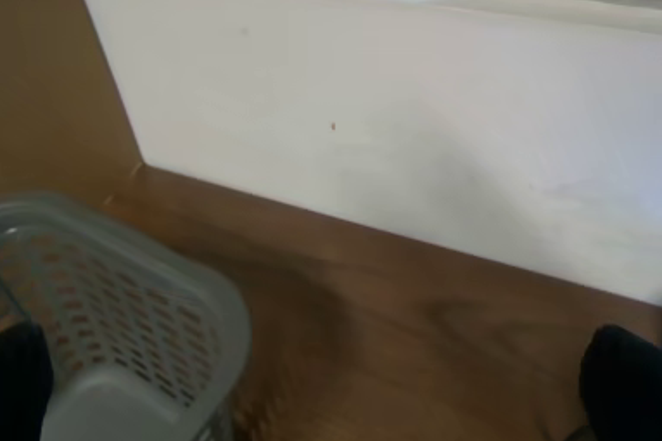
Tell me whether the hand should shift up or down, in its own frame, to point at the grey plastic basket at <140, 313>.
down
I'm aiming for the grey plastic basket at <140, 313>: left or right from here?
left
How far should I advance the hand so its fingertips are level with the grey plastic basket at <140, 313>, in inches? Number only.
12.6
